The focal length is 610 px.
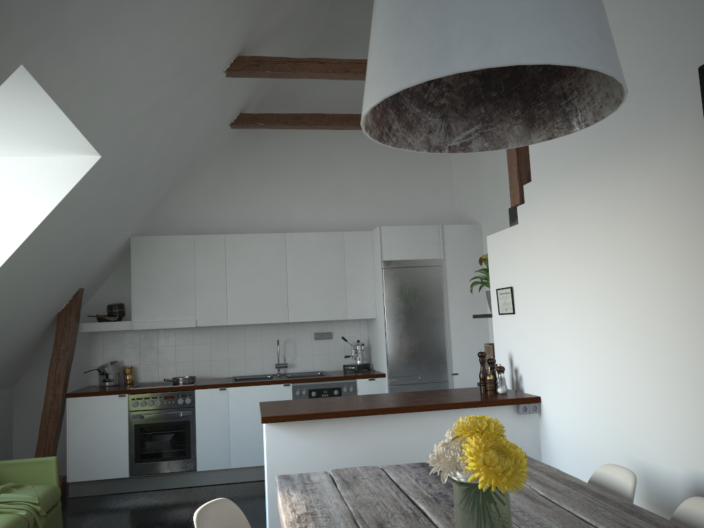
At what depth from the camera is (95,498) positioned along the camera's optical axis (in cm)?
533

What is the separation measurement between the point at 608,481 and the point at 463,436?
1.16 m

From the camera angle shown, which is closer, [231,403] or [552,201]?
[552,201]

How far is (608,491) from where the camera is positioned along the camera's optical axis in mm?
2406

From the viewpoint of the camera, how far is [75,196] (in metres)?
4.11

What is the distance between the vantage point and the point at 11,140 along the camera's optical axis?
3600mm

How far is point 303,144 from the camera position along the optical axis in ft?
22.3

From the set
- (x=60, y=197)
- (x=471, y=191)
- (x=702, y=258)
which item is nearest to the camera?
(x=702, y=258)

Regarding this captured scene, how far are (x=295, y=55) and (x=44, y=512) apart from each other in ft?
16.2

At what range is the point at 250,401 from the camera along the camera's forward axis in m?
5.68

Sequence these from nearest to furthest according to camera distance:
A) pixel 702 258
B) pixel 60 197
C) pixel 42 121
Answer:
1. pixel 702 258
2. pixel 42 121
3. pixel 60 197

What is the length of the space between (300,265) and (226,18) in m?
2.63

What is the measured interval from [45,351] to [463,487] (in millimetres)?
5685

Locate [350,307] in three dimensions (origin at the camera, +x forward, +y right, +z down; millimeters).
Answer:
(6214, -18, 445)

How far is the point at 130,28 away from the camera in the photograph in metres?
3.19

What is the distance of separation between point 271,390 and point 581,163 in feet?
11.9

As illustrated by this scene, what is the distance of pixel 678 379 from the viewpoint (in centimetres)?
251

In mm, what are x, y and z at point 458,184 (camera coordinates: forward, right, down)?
(6861, 1203, -894)

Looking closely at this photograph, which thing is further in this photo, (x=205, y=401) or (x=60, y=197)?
(x=205, y=401)

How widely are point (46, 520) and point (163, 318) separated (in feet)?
7.63

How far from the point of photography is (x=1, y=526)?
10.6ft

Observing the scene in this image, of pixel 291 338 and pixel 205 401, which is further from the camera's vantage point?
pixel 291 338

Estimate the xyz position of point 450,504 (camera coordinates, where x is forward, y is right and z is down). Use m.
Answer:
(2.07, 0.34, 0.82)
